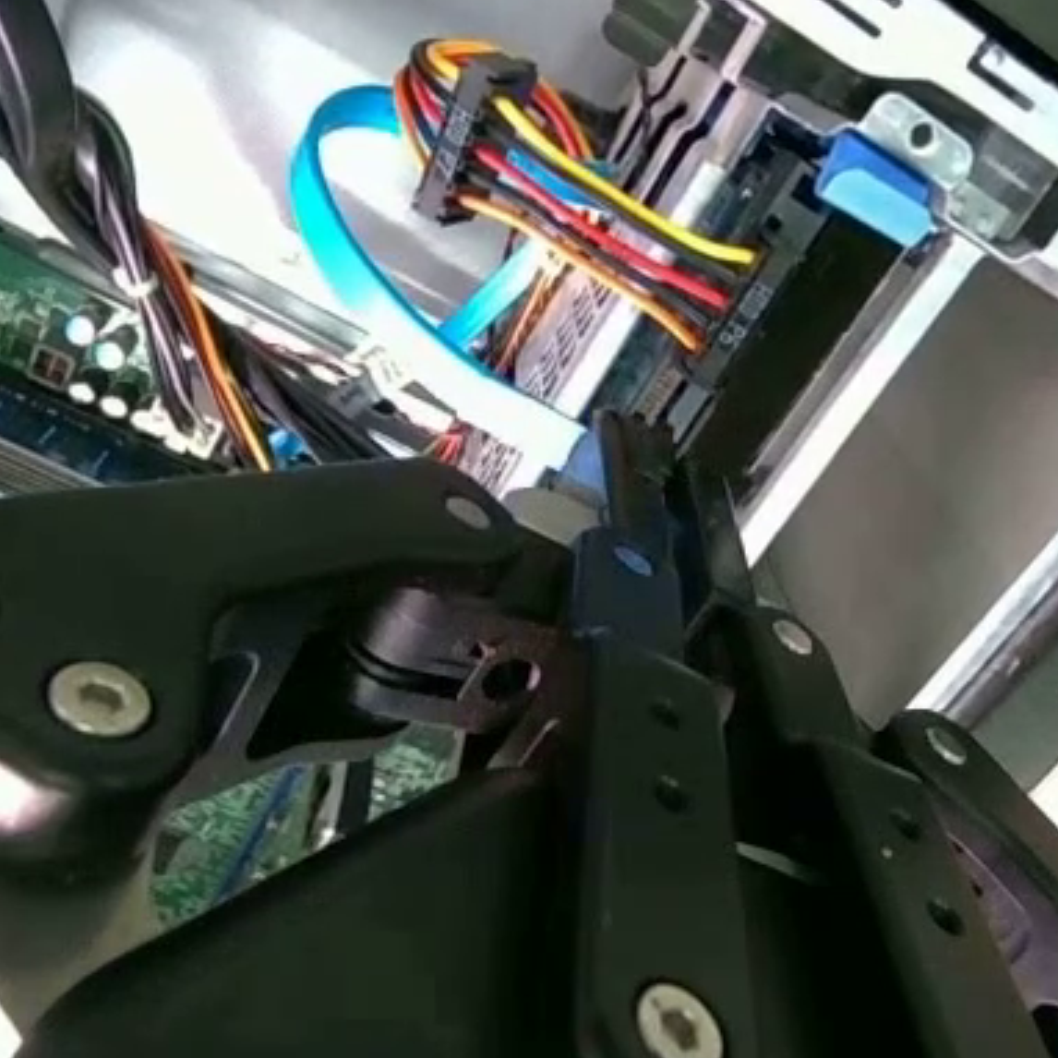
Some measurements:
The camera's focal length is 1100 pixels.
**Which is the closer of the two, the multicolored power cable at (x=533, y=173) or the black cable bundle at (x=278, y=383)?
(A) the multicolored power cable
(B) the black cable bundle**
A

